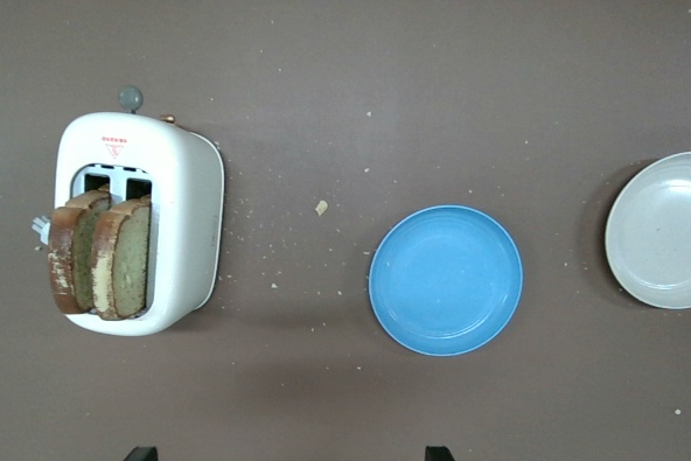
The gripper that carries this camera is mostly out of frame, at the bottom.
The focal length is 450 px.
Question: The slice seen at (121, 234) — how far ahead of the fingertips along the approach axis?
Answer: 0.230m

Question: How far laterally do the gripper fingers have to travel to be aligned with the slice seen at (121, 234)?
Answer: Left by 0.161m

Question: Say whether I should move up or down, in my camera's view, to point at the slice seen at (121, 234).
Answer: Up

